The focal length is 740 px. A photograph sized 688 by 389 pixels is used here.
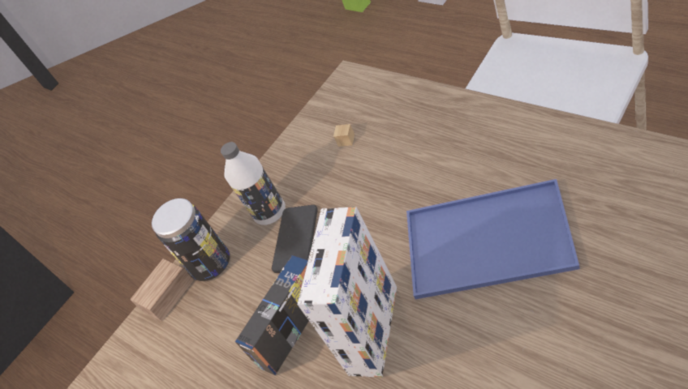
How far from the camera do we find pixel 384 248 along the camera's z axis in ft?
4.185

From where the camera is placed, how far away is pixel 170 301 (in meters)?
1.339

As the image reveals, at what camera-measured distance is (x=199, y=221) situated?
4.202 feet

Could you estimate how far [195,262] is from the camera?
1.309 meters

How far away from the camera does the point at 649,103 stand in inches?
96.21

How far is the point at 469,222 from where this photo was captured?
1248mm

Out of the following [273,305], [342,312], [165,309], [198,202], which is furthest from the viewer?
[198,202]

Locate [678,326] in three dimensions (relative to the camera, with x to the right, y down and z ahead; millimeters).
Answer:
(466, 184, 1025)

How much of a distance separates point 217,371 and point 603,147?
2.484 feet

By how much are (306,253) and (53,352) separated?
167.1 cm

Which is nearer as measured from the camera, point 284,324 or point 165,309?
point 284,324

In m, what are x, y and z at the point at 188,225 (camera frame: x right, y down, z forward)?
(-0.266, 0.053, 1.259)

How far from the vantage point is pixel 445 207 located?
4.210ft

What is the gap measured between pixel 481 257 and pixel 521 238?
71 millimetres

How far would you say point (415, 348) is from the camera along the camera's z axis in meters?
1.134

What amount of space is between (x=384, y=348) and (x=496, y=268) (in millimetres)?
220

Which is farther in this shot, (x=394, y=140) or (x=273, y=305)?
(x=394, y=140)

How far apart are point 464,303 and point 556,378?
0.610 feet

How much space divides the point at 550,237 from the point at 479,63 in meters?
1.761

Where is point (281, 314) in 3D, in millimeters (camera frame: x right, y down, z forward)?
(-98, 189, 1161)

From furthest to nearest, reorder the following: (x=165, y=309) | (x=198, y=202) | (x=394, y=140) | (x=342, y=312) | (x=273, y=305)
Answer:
(x=198, y=202)
(x=394, y=140)
(x=165, y=309)
(x=273, y=305)
(x=342, y=312)

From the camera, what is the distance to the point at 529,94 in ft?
6.575

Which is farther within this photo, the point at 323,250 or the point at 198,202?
the point at 198,202
